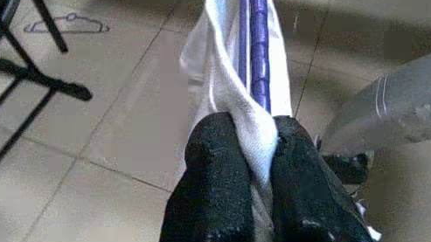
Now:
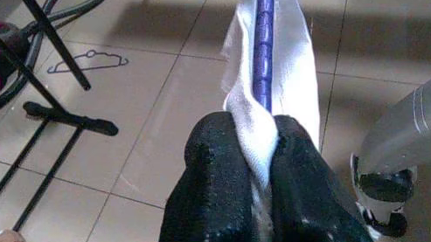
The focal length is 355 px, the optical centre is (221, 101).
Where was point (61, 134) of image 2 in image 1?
[33, 94]
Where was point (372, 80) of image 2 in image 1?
[346, 75]
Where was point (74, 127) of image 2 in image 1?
[47, 89]
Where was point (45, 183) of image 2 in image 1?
[12, 141]
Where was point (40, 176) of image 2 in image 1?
[7, 133]
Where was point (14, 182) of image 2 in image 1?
out of view
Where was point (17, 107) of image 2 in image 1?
out of view
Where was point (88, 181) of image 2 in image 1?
[56, 143]
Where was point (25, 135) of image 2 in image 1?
out of view
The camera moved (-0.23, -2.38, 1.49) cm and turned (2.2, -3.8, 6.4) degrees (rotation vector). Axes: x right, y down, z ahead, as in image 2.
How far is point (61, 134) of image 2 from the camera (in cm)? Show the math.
Match in image 1: (33, 94)
Lens distortion: small
Without the rotation = (33, 94) rotated by (-2.2, 3.8, -6.4) degrees = (63, 127)
Disparity in y = 127 - 134 = -7 px, too small to triangulate
Estimated depth ≈ 113.0 cm
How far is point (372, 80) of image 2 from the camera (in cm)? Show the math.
Match in image 1: (346, 75)
Lens distortion: small
Without the rotation = (346, 75) rotated by (-2.2, 3.8, -6.4) degrees = (370, 73)
Disparity in y = 73 - 80 = -7 px, too small to triangulate
Estimated depth ≈ 109.9 cm
